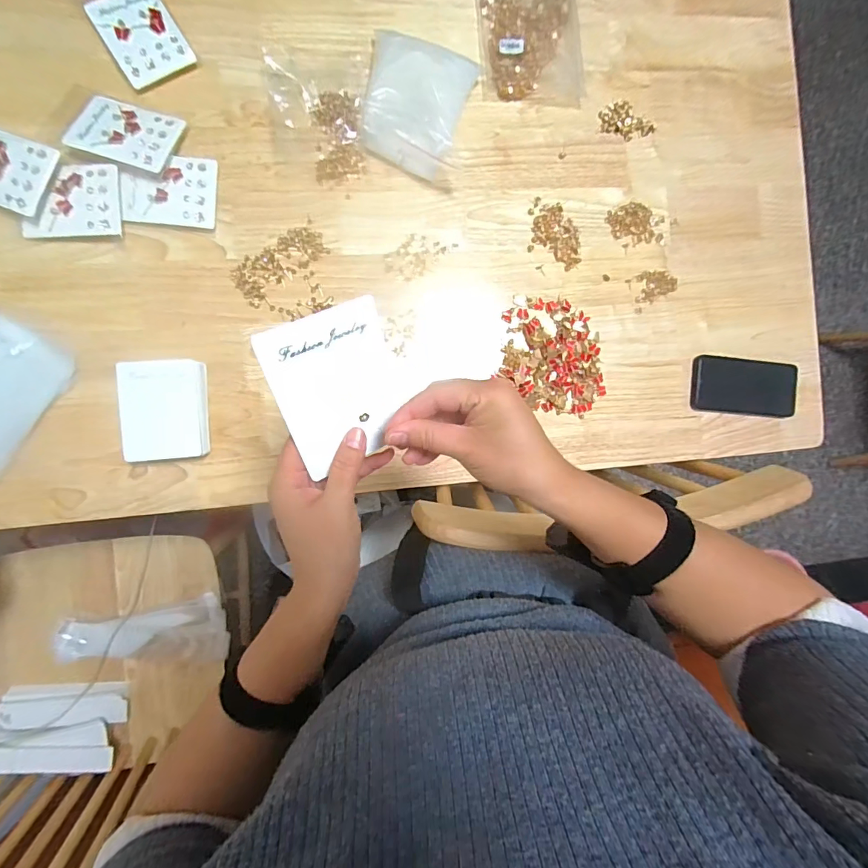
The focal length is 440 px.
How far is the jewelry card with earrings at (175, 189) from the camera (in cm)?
50.9
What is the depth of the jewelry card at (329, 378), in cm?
28.7
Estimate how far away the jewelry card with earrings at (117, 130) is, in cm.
50.3
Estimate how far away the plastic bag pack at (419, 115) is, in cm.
53.2
